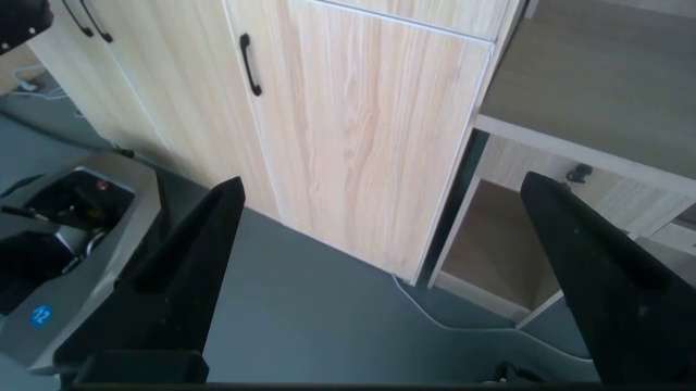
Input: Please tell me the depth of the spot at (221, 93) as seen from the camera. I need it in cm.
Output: 79.9cm, roughly.
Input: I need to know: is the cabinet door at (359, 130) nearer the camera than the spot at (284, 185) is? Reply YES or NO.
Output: YES
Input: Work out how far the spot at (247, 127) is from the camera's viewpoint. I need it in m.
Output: 0.847m or so.
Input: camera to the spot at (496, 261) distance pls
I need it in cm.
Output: I'd estimate 104.3cm.
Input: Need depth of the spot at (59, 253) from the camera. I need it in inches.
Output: That's 39.7in.
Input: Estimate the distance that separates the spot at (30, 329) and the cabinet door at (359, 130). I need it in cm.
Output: It's about 97.8cm.
